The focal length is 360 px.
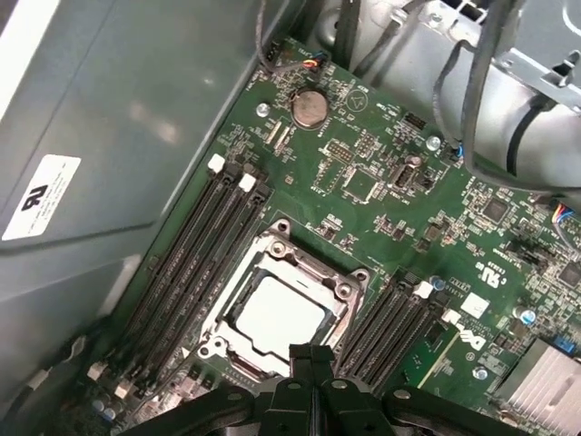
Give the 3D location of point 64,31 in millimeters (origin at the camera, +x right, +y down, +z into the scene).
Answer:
(-55, -46, 86)

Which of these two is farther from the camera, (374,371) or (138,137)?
(374,371)

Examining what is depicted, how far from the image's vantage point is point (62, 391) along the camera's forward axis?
0.230 meters

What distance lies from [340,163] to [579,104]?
0.114m

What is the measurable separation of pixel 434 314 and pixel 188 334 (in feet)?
0.504

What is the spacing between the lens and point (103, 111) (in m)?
0.117

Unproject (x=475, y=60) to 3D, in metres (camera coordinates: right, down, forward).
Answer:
(0.074, -0.065, 0.142)

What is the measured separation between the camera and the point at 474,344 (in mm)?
219

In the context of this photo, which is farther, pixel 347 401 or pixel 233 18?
pixel 233 18

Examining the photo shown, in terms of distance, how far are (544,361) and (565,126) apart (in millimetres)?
141

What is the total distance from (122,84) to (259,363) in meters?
0.174

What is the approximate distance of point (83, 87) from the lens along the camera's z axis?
103 millimetres

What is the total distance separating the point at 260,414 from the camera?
104 millimetres

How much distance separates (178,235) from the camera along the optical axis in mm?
222

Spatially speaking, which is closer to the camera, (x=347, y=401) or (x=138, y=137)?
(x=347, y=401)

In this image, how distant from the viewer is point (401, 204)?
0.215 meters

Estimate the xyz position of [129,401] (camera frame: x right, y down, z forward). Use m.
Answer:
(-0.108, 0.119, 0.238)

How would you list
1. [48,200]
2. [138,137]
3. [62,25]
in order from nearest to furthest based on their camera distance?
[62,25], [48,200], [138,137]

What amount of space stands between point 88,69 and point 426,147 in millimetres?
177

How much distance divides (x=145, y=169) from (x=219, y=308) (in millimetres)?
101

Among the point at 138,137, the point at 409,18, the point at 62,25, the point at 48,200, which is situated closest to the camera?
the point at 62,25

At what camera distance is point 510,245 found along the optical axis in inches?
8.37

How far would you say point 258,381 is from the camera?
224 mm
